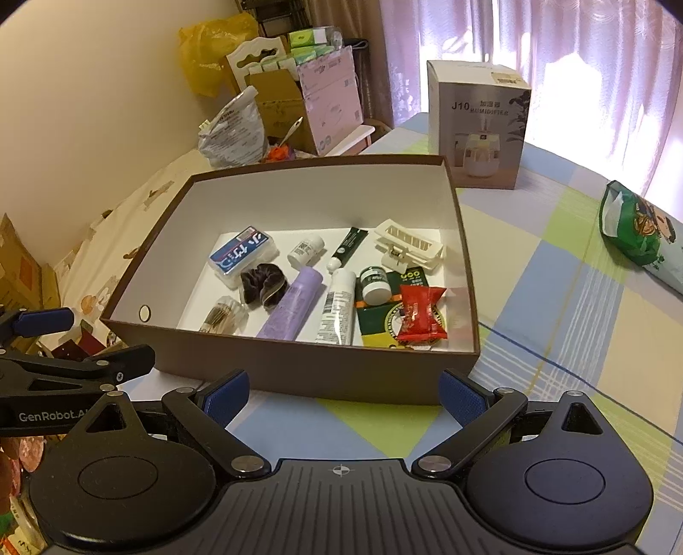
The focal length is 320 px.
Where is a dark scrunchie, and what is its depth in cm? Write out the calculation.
Position in the image: (264, 284)
Endpoints: (262, 263), (267, 308)
Apparent size = √((267 − 262)² + (308 − 263)²) = 45 px
True size ≈ 5.4 cm
Depth = focal length × true size ÷ apparent size = 320 × 5.4 ÷ 45 = 38.4 cm
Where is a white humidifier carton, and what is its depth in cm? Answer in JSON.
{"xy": [480, 105], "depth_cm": 34.1}
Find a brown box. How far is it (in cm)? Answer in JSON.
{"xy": [325, 195], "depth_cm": 39.9}
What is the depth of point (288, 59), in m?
0.891
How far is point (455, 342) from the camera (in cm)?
27.2
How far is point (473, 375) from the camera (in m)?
0.293
